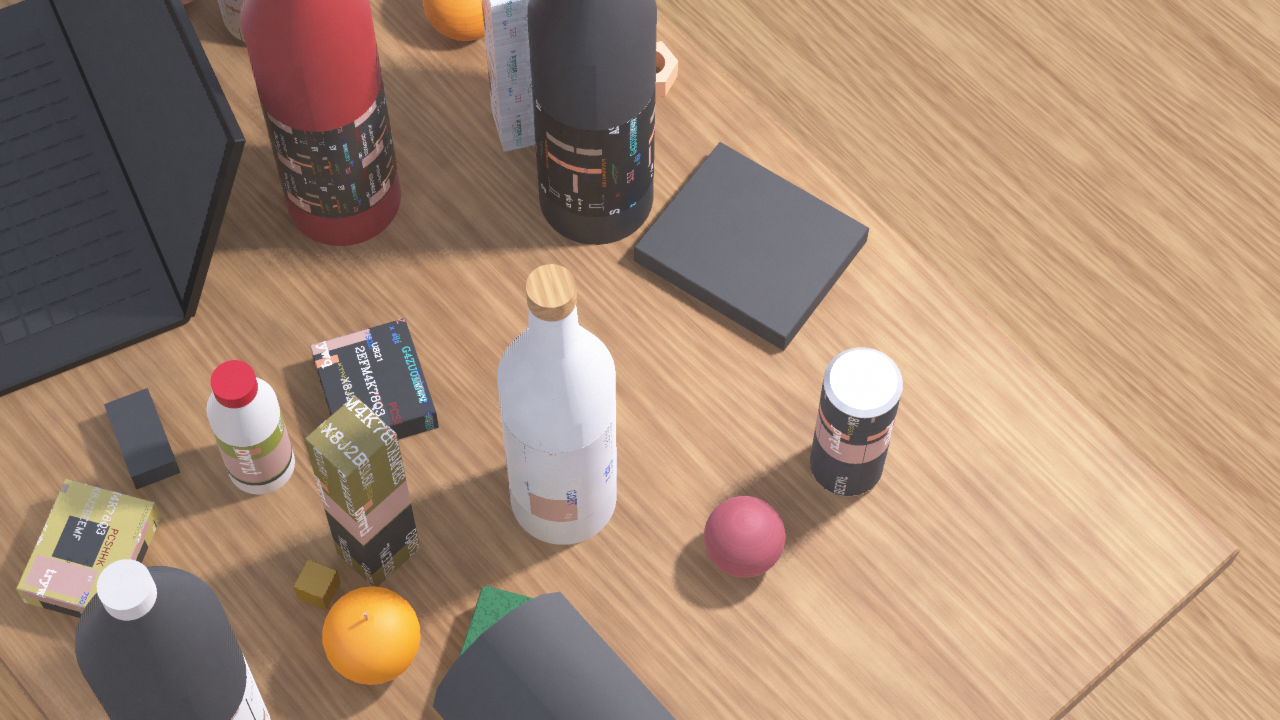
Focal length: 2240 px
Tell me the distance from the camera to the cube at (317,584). 5.1ft
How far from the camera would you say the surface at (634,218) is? 5.5ft
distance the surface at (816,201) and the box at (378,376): 1.2ft
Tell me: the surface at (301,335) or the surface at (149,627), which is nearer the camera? the surface at (149,627)
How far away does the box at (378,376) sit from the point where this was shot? 5.3ft
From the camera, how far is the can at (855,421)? 4.9ft
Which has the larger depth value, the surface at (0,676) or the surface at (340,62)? the surface at (0,676)
